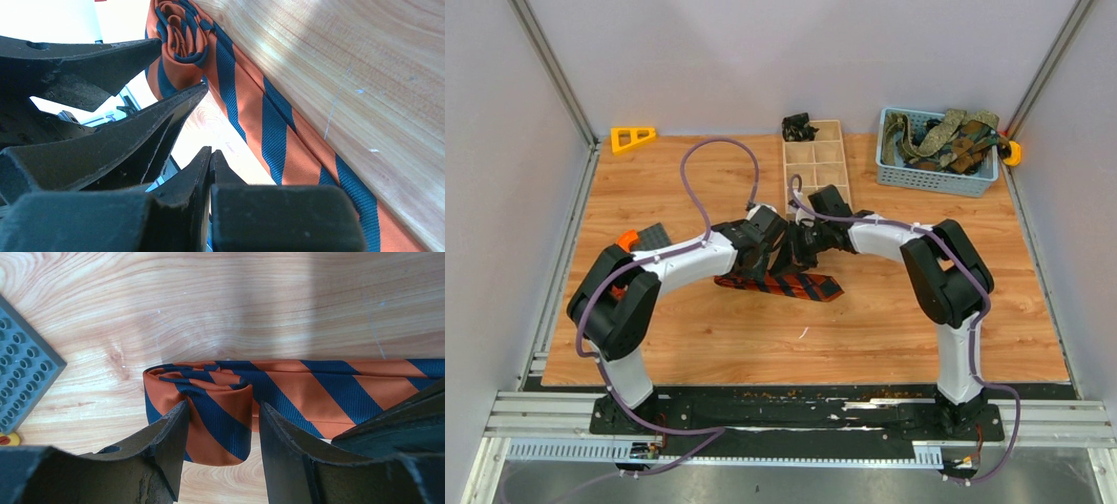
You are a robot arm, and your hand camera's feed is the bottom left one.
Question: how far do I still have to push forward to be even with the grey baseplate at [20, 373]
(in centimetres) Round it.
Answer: Roughly 5 cm.

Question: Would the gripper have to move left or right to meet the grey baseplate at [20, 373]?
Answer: Left, I think.

